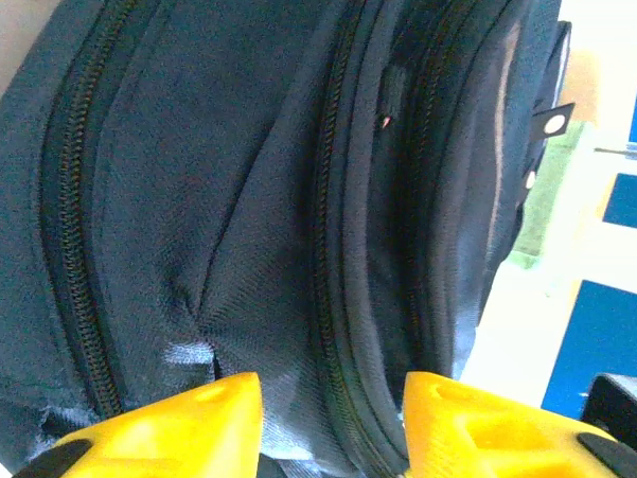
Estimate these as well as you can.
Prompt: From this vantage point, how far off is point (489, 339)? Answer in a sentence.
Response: From the lens, point (489, 339) is about 78.0 cm away.

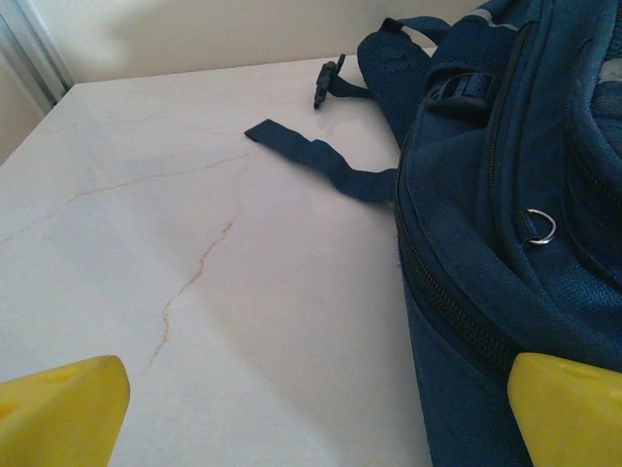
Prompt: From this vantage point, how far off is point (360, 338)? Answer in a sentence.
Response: From the lens, point (360, 338) is about 17.7 cm away.

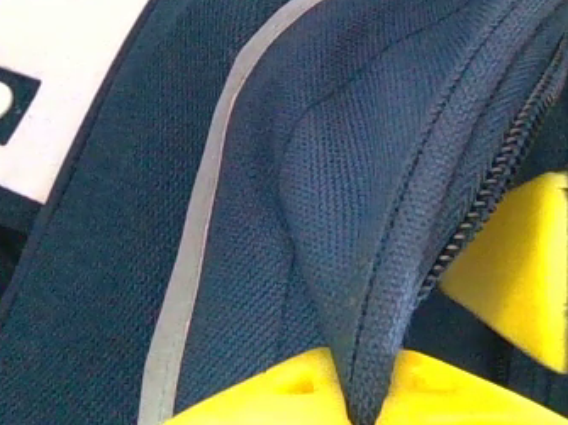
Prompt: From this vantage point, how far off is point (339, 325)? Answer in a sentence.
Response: From the lens, point (339, 325) is about 8.6 cm away.

